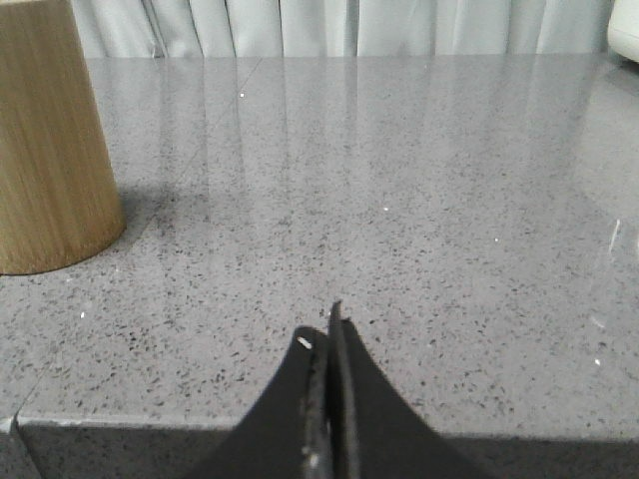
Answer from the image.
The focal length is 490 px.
1. distance the point at x=118, y=134 and the point at x=48, y=282
A: 23 cm
B: 11 cm
A
2. Pick the nearer of the point at x=118, y=134 and the point at x=462, y=226.
A: the point at x=462, y=226
B: the point at x=118, y=134
A
3. Is it the case that the point at x=14, y=93 lies farther from the camera than the point at x=48, y=282?
A: No
B: Yes
A
4. Distance of the point at x=510, y=428 from the lens?
A: 95 cm
B: 54 cm
C: 31 cm
D: 17 cm
D
5. What is the depth value of the point at x=447, y=366?
A: 11 cm
B: 36 cm
C: 20 cm
D: 6 cm
C
